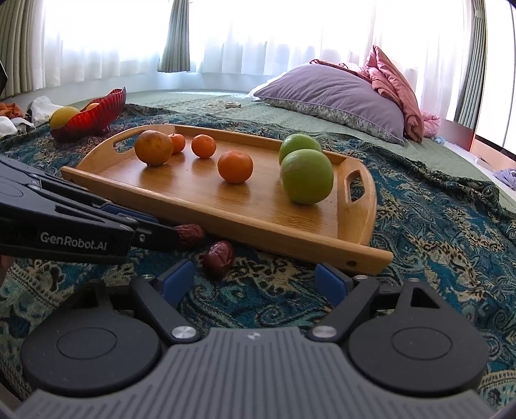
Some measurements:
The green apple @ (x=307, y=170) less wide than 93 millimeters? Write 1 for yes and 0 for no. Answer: 1
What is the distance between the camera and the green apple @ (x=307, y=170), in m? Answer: Roughly 0.221 meters.
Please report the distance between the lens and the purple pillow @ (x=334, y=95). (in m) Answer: About 0.828 meters.
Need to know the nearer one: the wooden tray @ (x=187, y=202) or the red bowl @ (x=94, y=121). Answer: The wooden tray is in front.
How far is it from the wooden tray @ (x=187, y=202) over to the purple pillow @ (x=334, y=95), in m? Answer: Best guess: 0.845 meters.
